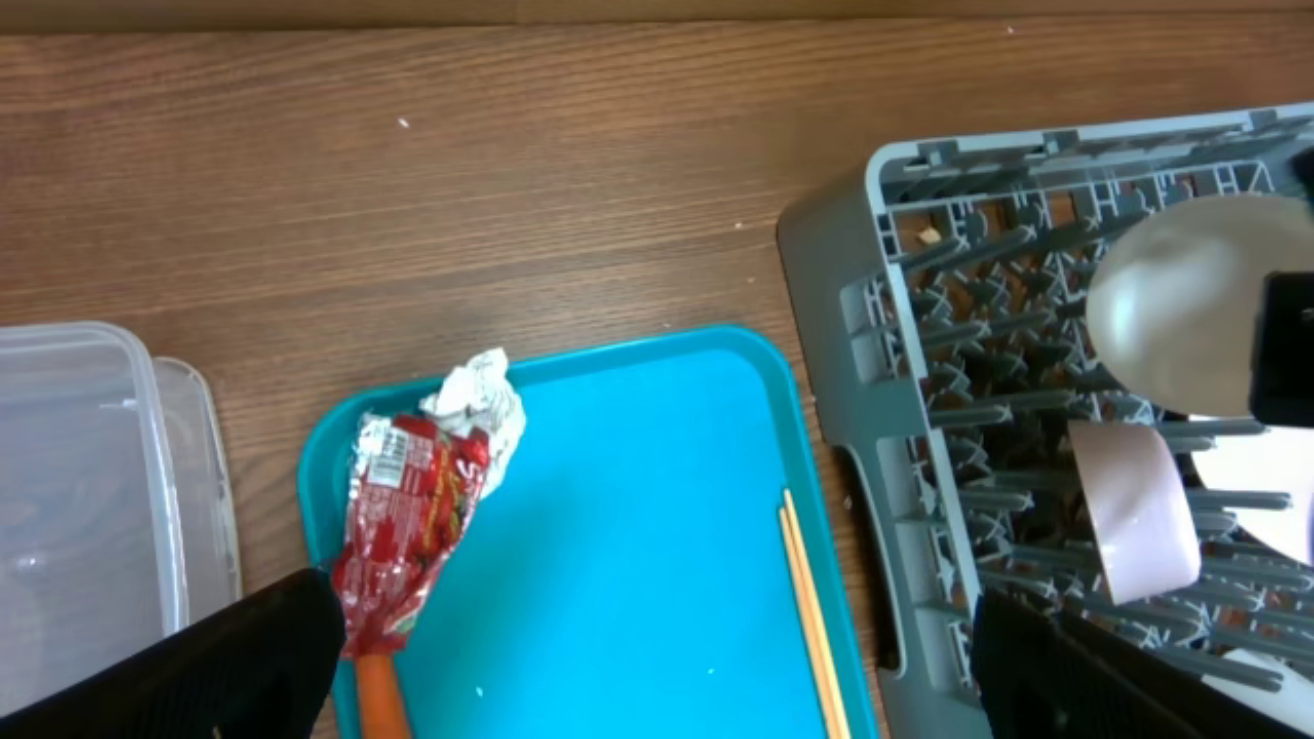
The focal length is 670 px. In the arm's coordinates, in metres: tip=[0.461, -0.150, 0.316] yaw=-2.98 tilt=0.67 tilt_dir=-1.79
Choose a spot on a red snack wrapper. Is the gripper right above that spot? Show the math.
Red snack wrapper: at (421, 469)
Where the gripper would land: (503, 509)
Gap right in the image ≈ -0.046 m
Gap up in the image ≈ 0.023 m
Image right, in the arm's axes = (cos(yaw), sin(yaw)) = (cos(-2.98), sin(-2.98)) = (-0.987, -0.161)
Image up, in the arm's axes = (-sin(yaw), cos(yaw)) = (0.161, -0.987)
Move = gap right · image right + gap up · image up = -0.046 · (-0.987, -0.161) + 0.023 · (0.161, -0.987) = (0.049, -0.015) m
Target = tip + move = (0.461, -0.150) + (0.049, -0.015) = (0.510, -0.165) m
Distance to move = √(0.049² + (-0.015)²) = 0.051 m
Lined up (within 0.02 m)? 0.051 ≥ 0.02, so no
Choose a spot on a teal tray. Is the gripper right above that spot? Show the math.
Teal tray: at (608, 629)
Where the gripper would land: (503, 509)
Gap right in the image ≈ 0.065 m
Gap up in the image ≈ -0.072 m
Image right, in the arm's axes = (cos(yaw), sin(yaw)) = (cos(-2.98), sin(-2.98)) = (-0.987, -0.161)
Image up, in the arm's axes = (-sin(yaw), cos(yaw)) = (0.161, -0.987)
Move = gap right · image right + gap up · image up = 0.065 · (-0.987, -0.161) + (-0.072) · (0.161, -0.987) = (-0.076, 0.061) m
Target = tip + move = (0.461, -0.150) + (-0.076, 0.061) = (0.385, -0.089) m
Distance to move = √((-0.076)² + 0.061²) = 0.097 m
Lined up (within 0.02 m)? 0.097 ≥ 0.02, so no
